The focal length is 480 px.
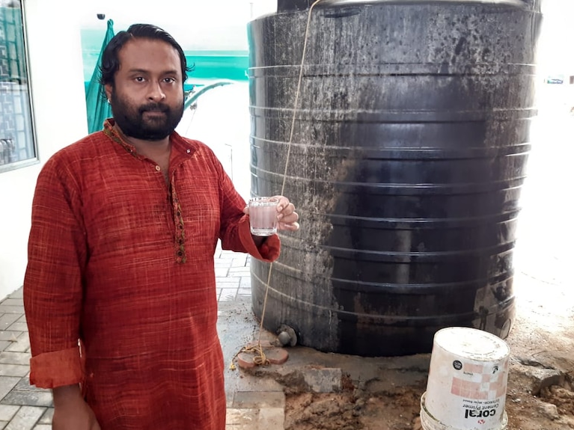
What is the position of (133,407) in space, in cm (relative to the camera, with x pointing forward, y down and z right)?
(158, 64, -51)

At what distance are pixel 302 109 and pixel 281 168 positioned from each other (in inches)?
18.5

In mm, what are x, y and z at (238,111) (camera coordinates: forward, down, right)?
(8229, -1788, -843)

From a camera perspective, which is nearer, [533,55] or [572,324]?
[533,55]

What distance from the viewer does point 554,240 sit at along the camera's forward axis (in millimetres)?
6471

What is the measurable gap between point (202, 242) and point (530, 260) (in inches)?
203

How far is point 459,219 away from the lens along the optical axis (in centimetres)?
327

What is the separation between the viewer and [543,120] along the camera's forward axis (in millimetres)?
7107

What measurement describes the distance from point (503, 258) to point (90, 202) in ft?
10.2

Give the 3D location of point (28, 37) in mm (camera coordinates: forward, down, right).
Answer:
(4777, -1796, -2622)

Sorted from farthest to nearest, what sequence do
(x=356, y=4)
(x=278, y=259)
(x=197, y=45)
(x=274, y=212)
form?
(x=197, y=45) → (x=278, y=259) → (x=356, y=4) → (x=274, y=212)

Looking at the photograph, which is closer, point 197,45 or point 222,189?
point 222,189

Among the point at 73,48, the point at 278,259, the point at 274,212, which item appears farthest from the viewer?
the point at 73,48

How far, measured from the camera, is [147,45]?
1.50m

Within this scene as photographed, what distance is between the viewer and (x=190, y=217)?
161cm

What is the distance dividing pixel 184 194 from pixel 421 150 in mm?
1980

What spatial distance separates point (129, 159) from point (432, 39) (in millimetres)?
2267

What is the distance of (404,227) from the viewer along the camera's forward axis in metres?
3.22

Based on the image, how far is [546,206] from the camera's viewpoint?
7526 millimetres

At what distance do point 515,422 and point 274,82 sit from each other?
8.83ft

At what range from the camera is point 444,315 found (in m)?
3.43

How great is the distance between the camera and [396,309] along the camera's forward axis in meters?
3.38

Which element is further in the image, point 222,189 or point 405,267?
point 405,267
